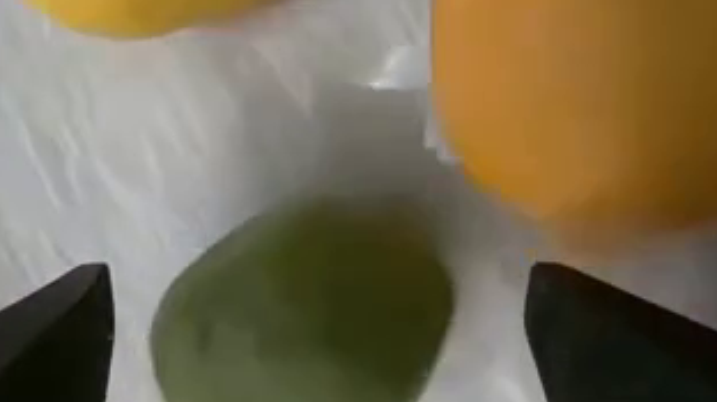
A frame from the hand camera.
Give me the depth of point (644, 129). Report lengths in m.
0.094 meters
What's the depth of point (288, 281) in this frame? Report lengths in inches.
4.6 inches
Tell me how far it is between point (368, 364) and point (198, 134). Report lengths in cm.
6.8 centimeters
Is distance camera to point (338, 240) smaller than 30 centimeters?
Yep
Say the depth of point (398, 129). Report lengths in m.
0.151 meters
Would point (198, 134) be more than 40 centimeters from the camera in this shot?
Nope
